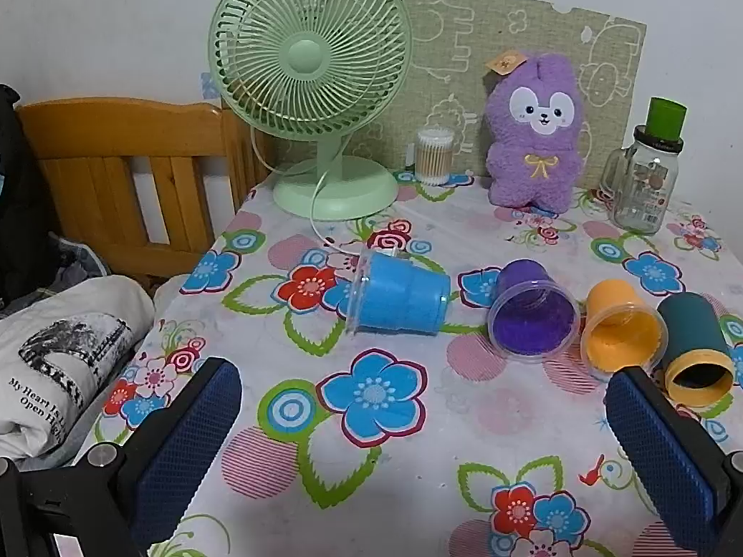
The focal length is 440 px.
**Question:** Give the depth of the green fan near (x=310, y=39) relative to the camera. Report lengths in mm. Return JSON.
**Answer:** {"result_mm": 390}

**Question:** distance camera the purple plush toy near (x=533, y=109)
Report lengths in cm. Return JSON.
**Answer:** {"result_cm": 55.7}

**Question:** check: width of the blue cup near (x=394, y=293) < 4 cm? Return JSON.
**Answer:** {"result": false}

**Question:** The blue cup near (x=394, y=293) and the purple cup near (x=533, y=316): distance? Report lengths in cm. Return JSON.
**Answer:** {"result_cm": 13.9}

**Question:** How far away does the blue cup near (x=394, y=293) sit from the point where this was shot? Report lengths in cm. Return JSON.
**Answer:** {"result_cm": 35.4}

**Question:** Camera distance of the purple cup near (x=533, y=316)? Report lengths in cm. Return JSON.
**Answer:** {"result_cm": 40.2}

